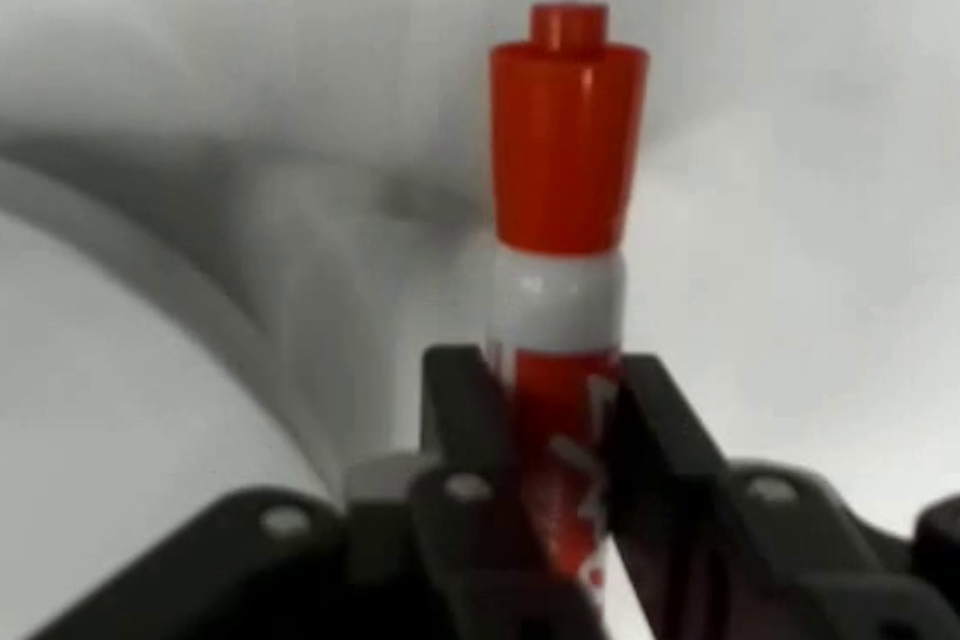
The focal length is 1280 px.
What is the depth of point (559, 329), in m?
0.159
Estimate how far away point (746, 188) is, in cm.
22.2
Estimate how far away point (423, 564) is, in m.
0.113
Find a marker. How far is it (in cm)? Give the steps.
Location: (566, 77)
Edges: (493, 292), (622, 303)
Size in the image = sqrt((622 - 493)**2 + (303 - 292)**2) = 129 px
Physical size ~ 1.6 cm
Distance from the camera = focal length * physical size / size in the image = 1280 * 1.6 / 129 = 15.9 cm
